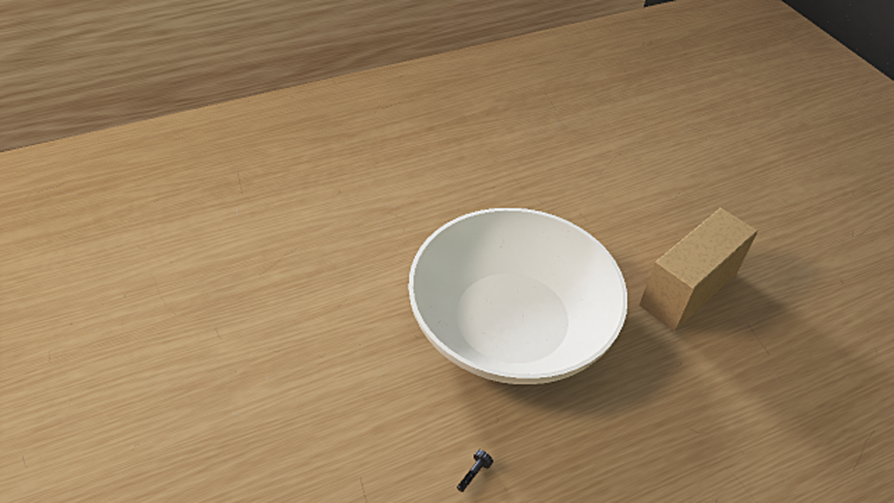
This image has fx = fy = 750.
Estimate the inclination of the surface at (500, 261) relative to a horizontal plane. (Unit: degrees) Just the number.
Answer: 31
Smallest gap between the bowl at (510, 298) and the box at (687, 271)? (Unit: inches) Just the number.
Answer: 0.8
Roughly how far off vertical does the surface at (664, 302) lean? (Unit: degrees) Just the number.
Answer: 0
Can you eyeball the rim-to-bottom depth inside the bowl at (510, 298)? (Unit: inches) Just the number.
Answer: 1.4
